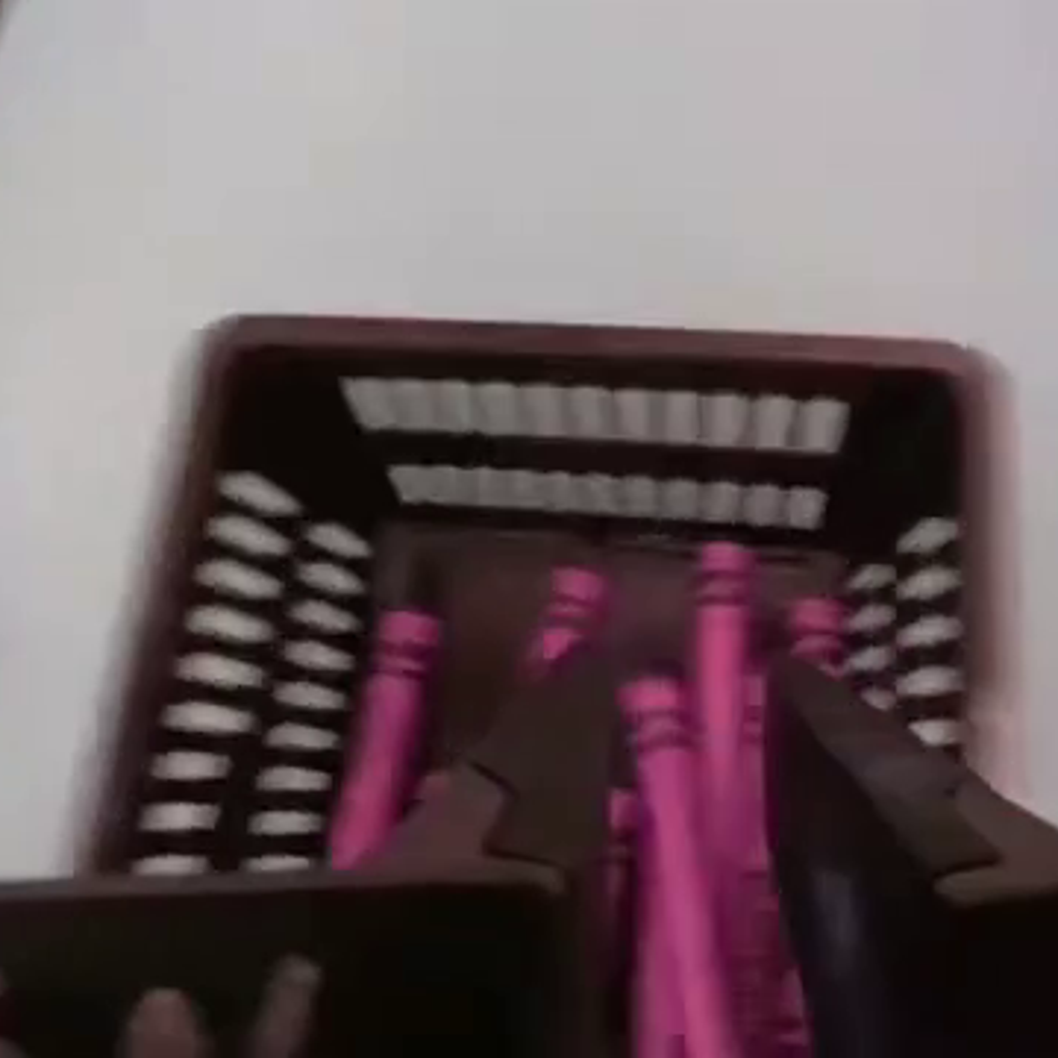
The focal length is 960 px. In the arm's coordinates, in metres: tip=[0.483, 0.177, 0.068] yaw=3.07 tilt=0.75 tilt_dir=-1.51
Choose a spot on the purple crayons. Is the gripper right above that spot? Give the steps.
Purple crayons: pixel (665, 794)
Where the gripper would land: (708, 764)
Gap right in the picture ≈ -0.007 m
Gap up in the picture ≈ -0.004 m
Picture right, in the arm's axes = (cos(yaw), sin(yaw)) = (cos(3.07), sin(3.07)) = (-0.997, 0.072)
Picture up, in the arm's axes = (-sin(yaw), cos(yaw)) = (-0.072, -0.997)
Move = gap right × picture right + gap up × picture up = -0.007 × (-0.997, 0.072) + (-0.004) × (-0.072, -0.997) = (0.007, 0.003) m
Goal = tip + move = (0.483, 0.177) + (0.007, 0.003) = (0.490, 0.180) m
Length of the move = √(0.007² + 0.003²) = 0.008 m
Lined up (within 0.02 m)? 0.008 < 0.02, so yes
